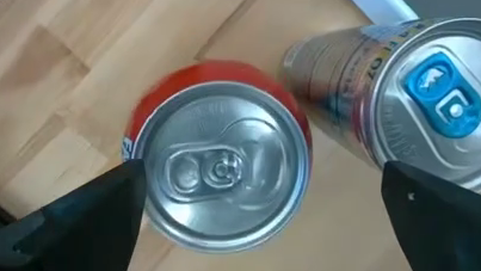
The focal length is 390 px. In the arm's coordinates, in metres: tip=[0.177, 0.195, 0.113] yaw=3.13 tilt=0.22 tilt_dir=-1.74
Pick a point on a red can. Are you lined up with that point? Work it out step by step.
Red can: pixel (217, 172)
Going straight down, the gripper lands at: (263, 170)
Gap right in the image ≈ -0.014 m
Gap up in the image ≈ 0.000 m
Image right, in the arm's axes = (cos(yaw), sin(yaw)) = (cos(3.13), sin(3.13)) = (-1.000, 0.012)
Image up, in the arm's axes = (-sin(yaw), cos(yaw)) = (-0.012, -1.000)
Move = gap right * image right + gap up * image up = -0.014 * (-1.000, 0.012) + 0.000 * (-0.012, -1.000) = (0.014, 0.000) m
Target = tip + move = (0.177, 0.195) + (0.014, 0.000) = (0.191, 0.195) m
Distance to move = sqrt(0.014^2 + 0.000^2) = 0.014 m
Lined up (within 0.02 m)? 0.014 < 0.02, so yes
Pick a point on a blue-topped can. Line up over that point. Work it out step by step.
Blue-topped can: pixel (442, 106)
Going straight down, the gripper lands at: (263, 170)
Gap right in the image ≈ 0.045 m
Gap up in the image ≈ 0.021 m
Image right, in the arm's axes = (cos(yaw), sin(yaw)) = (cos(3.13), sin(3.13)) = (-1.000, 0.012)
Image up, in the arm's axes = (-sin(yaw), cos(yaw)) = (-0.012, -1.000)
Move = gap right * image right + gap up * image up = 0.045 * (-1.000, 0.012) + 0.021 * (-0.012, -1.000) = (-0.045, -0.020) m
Target = tip + move = (0.177, 0.195) + (-0.045, -0.020) = (0.132, 0.175) m
Distance to move = sqrt((-0.045)^2 + (-0.020)^2) = 0.049 m
Lined up before the move (within 0.02 m)? 0.049 >= 0.02, so no
